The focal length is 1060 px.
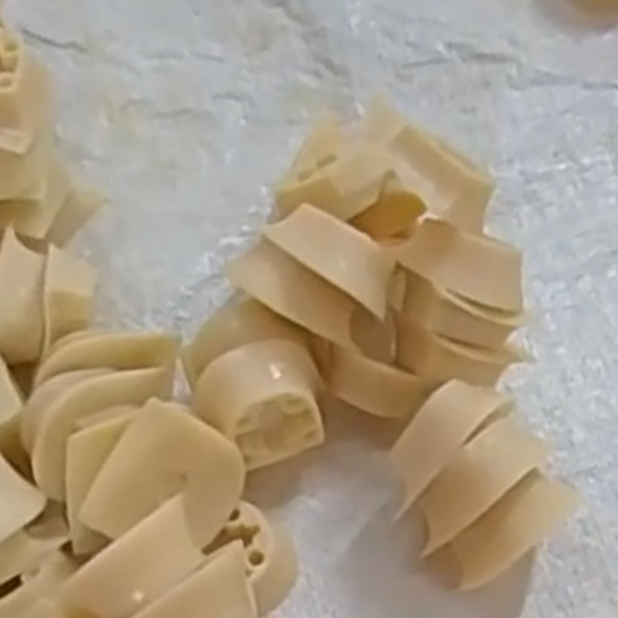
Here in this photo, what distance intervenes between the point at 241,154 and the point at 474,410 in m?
0.167

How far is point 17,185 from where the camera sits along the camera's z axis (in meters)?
0.354

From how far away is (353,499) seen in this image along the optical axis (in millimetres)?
346

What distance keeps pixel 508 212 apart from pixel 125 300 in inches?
5.96

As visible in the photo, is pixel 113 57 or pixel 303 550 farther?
pixel 113 57

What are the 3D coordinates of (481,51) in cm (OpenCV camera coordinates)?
(7.4, -11.1, 45.3)

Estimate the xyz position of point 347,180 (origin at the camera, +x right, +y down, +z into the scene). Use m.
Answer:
(0.013, -0.041, 0.343)

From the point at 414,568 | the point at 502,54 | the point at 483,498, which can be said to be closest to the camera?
the point at 483,498

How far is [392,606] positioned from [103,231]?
0.584ft

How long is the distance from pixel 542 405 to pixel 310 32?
199mm

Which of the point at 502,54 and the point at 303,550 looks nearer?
the point at 303,550

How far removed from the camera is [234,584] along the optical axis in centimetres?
27.4

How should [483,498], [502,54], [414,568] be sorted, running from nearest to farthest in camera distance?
1. [483,498]
2. [414,568]
3. [502,54]

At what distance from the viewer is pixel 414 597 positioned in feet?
1.081

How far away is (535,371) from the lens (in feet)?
1.221

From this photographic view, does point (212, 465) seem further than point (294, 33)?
No

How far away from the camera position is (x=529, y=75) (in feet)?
1.462

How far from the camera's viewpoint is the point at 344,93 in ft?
1.462

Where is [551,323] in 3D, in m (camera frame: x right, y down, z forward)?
(0.089, 0.005, 0.386)

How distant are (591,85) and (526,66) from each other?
2.9cm

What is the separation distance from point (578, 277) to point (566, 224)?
26mm

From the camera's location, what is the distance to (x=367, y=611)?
328 millimetres

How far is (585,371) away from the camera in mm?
374
